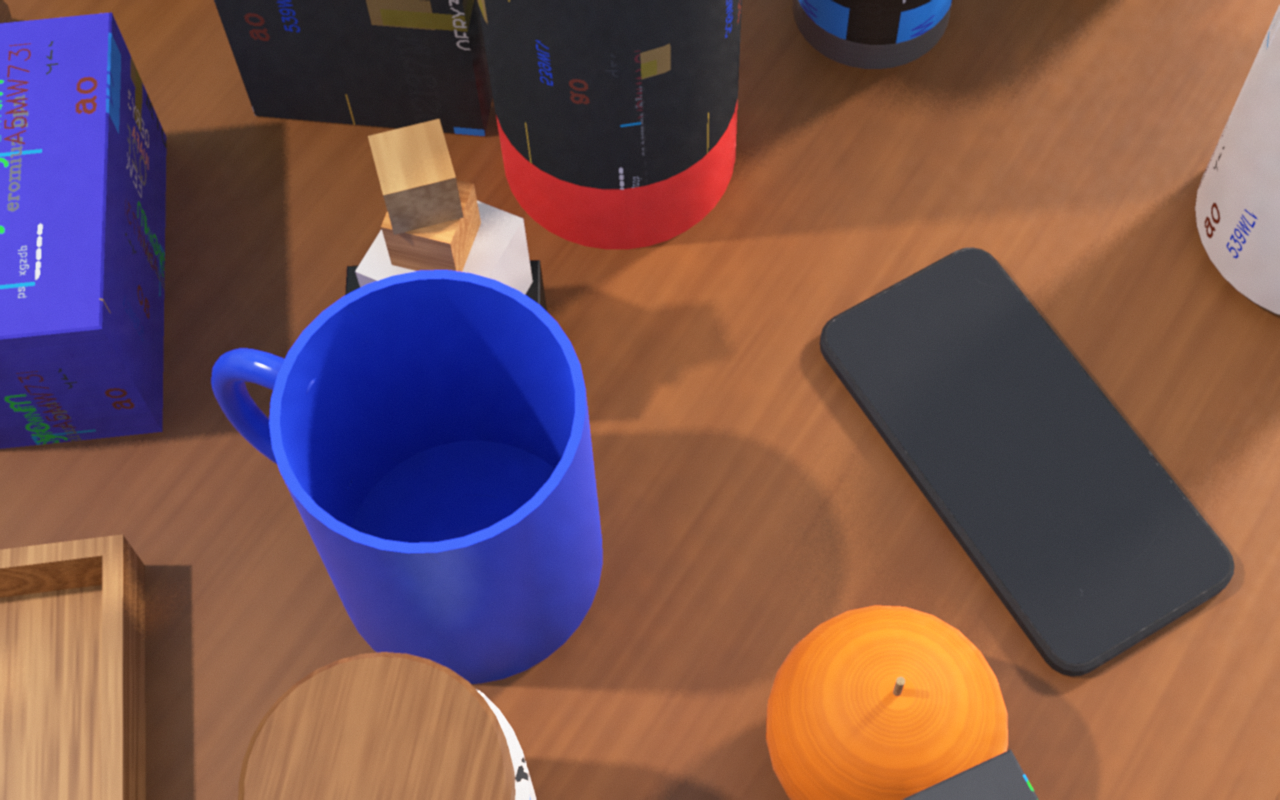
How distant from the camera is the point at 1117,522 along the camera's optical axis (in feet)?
1.996

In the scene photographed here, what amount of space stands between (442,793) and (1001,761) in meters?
0.143

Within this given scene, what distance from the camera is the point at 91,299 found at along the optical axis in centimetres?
57.9

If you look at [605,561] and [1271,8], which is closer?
[605,561]

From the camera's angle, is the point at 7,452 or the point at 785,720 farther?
the point at 7,452

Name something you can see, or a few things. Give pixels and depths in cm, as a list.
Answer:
- phone (1026, 461): 61.9 cm
- mug (436, 459): 63.0 cm

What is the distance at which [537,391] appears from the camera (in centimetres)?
57.9

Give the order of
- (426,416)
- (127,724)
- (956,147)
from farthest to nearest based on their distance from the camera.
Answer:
1. (956,147)
2. (426,416)
3. (127,724)

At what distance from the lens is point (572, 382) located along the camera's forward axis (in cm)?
52.5

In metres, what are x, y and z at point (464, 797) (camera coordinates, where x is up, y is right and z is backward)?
(-0.102, -0.045, -0.471)

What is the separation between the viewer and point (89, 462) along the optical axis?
637 millimetres

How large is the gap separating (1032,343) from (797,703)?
177 mm

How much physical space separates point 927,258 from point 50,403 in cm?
31.2

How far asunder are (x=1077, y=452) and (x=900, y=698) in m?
0.140

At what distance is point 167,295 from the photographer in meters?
0.667

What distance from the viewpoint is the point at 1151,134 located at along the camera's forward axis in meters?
0.688

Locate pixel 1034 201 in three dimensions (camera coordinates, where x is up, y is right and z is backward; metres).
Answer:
(0.074, 0.146, -0.676)

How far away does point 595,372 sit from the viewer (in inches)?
25.51
